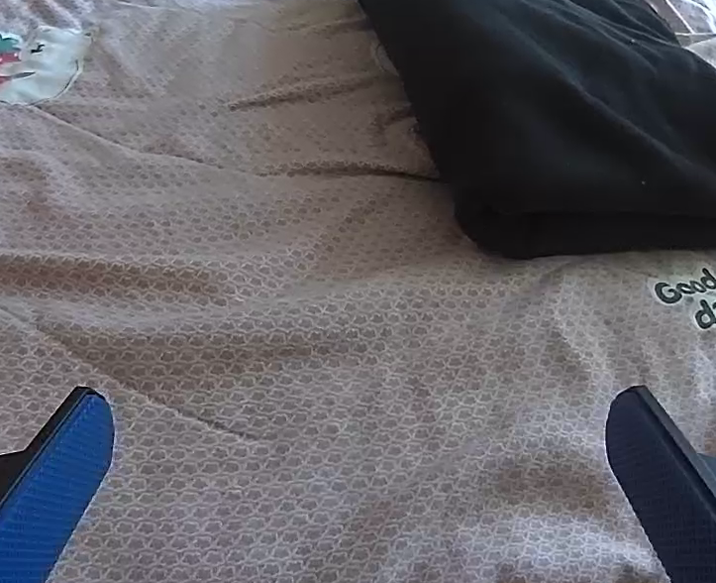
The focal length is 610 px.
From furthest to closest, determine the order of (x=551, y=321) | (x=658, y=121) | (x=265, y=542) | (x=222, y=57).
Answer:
(x=222, y=57)
(x=658, y=121)
(x=551, y=321)
(x=265, y=542)

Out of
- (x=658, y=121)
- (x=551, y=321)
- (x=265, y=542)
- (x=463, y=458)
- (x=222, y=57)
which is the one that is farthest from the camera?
(x=222, y=57)

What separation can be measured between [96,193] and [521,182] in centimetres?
16.6

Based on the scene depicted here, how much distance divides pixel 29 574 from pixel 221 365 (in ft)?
0.371

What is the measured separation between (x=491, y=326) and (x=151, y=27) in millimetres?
258

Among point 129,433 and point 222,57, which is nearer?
point 129,433

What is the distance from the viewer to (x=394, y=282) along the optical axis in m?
0.214

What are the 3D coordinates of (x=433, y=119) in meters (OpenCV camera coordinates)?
(0.032, -0.072, 0.250)

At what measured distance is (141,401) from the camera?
0.174 metres

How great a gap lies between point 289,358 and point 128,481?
0.063 meters

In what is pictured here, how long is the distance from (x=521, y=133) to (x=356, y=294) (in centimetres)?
8.7

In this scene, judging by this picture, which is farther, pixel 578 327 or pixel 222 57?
pixel 222 57

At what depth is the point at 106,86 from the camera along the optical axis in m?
0.276

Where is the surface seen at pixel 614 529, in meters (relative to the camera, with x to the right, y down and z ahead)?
(0.079, 0.076, 0.169)

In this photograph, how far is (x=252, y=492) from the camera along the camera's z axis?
0.538 feet

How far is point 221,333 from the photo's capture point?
0.190 metres

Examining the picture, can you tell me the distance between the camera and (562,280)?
227 mm

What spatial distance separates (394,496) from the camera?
6.67 inches

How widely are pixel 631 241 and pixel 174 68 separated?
239 mm

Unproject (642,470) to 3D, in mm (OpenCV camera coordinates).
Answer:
(49, 32, 95)

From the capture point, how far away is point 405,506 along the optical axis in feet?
0.551

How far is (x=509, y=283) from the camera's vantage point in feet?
0.730
